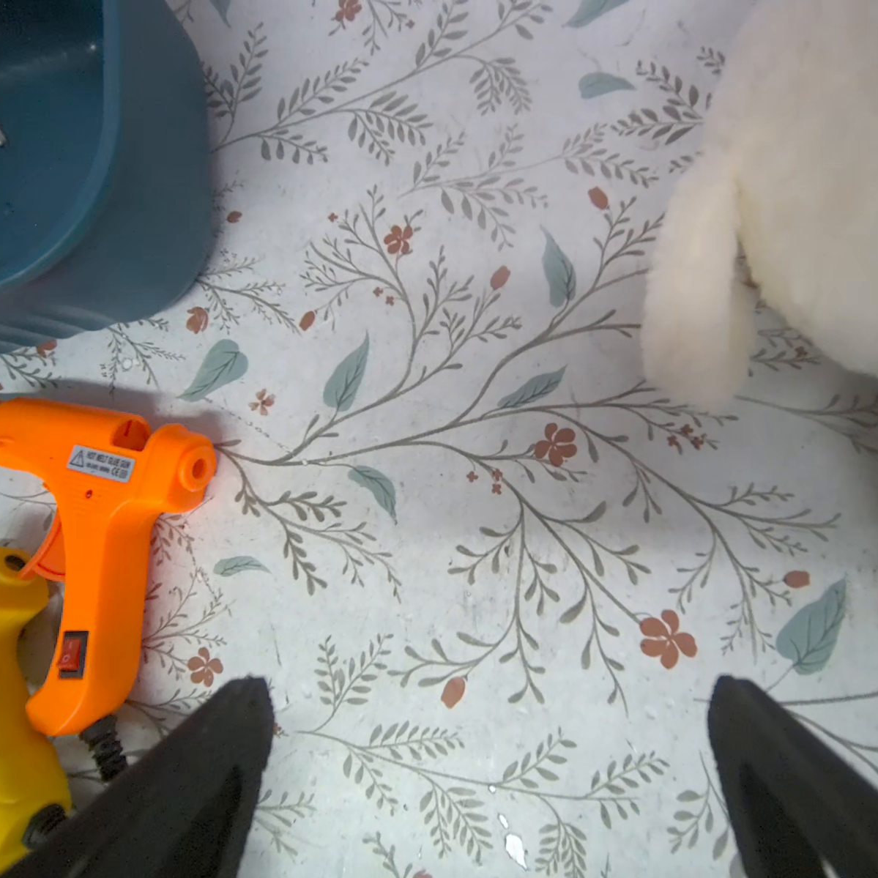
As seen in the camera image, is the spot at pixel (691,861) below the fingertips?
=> Yes.
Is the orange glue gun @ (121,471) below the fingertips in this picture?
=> No.
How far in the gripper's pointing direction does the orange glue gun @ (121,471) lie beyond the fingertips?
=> I'd say 10.0 cm.
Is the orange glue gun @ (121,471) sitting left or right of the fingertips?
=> Confirmed: left.
